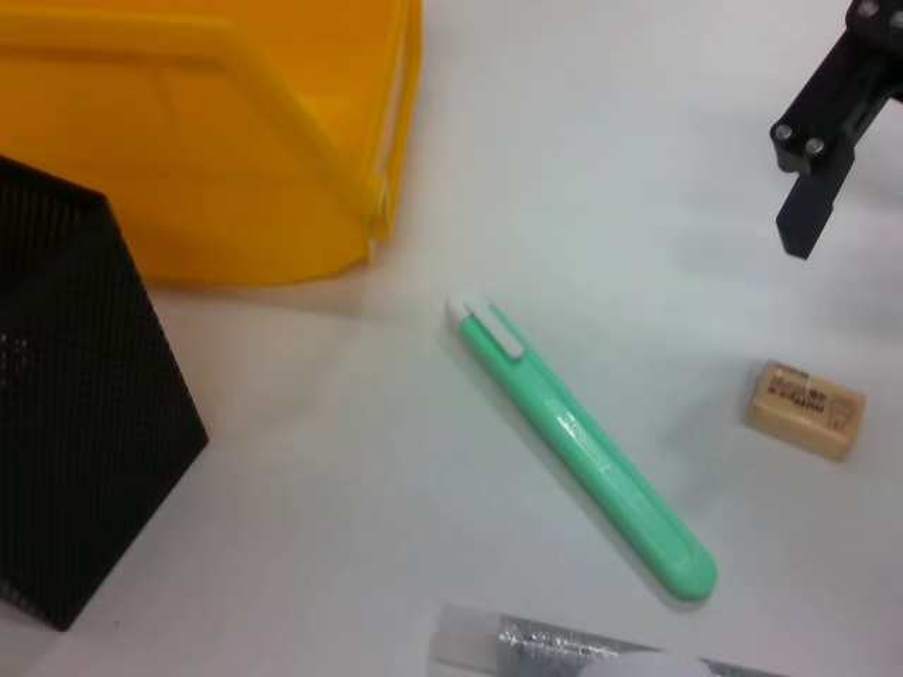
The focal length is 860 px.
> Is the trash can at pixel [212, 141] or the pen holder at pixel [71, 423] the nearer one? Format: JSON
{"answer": "pen holder"}
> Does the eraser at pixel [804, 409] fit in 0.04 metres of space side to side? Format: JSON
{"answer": true}
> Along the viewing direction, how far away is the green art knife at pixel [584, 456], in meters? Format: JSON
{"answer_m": 0.269}
